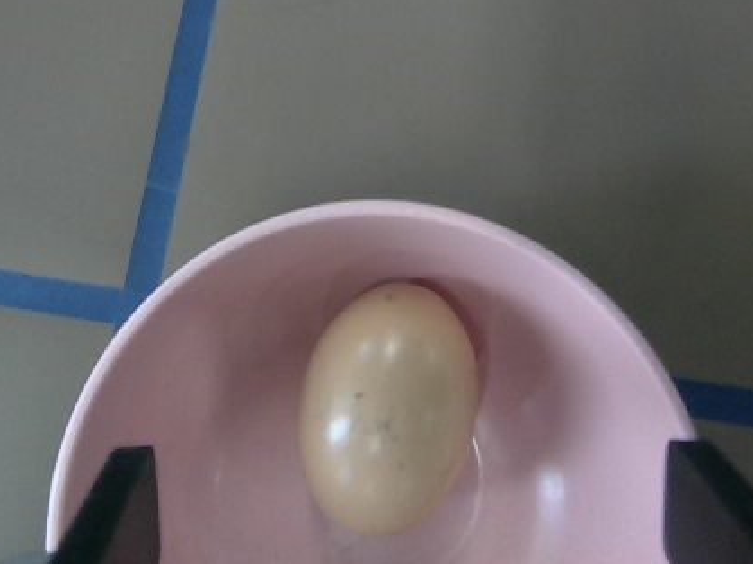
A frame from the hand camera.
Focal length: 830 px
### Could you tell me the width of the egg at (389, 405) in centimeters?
4.2

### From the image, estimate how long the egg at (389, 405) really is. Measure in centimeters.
6.0

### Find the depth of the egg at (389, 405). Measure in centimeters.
19.3

